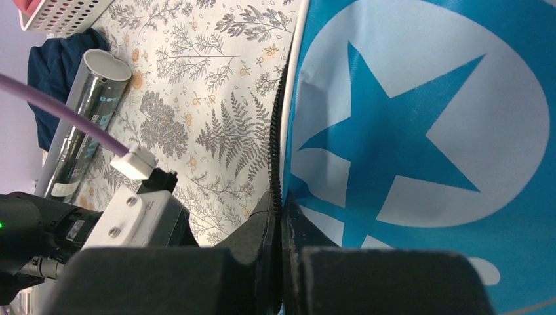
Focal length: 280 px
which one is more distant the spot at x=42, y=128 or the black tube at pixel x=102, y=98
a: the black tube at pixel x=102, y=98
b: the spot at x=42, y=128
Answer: b: the spot at x=42, y=128
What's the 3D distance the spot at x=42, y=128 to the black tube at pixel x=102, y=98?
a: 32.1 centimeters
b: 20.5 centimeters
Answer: a: 32.1 centimeters
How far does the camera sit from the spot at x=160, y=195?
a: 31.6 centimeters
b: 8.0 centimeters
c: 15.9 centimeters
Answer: c: 15.9 centimeters
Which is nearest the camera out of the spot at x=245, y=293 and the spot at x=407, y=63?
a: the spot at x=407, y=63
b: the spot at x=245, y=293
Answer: b: the spot at x=245, y=293
